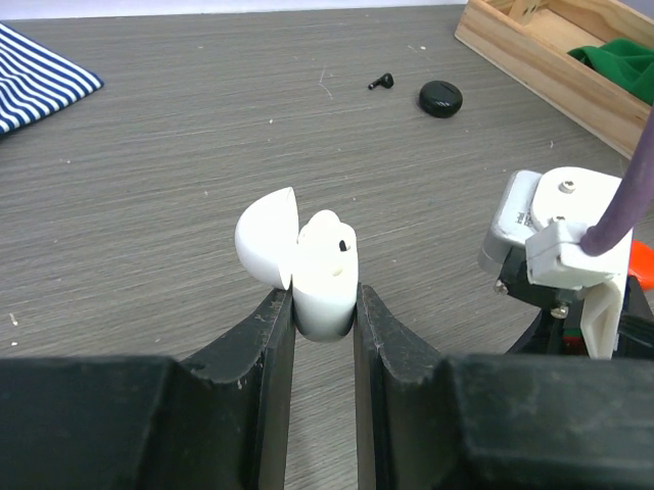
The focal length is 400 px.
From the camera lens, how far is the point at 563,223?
0.398 feet

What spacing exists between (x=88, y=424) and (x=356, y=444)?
24.7 centimetres

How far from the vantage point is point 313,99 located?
43.3 cm

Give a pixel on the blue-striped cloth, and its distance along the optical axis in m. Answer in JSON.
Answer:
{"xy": [36, 77], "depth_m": 0.377}

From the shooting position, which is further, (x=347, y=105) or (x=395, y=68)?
(x=395, y=68)

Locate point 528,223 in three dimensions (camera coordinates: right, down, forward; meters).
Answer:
(0.070, -0.008, 0.138)

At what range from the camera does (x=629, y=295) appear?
17.0 cm

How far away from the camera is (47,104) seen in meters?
0.357

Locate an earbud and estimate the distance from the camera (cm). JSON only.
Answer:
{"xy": [332, 238], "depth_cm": 13.4}

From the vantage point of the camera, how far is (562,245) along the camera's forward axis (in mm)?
119

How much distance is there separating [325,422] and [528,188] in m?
0.186

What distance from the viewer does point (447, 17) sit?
0.584 m

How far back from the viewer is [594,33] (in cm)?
60.6

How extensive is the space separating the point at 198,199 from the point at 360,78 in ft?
0.832

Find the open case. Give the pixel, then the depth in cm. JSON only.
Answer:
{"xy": [327, 274], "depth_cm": 12.3}

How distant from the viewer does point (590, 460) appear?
0.097 ft

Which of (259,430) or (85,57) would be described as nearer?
(259,430)

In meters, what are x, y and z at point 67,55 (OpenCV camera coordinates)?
(-0.271, -0.200, 0.413)

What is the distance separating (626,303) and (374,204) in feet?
0.721
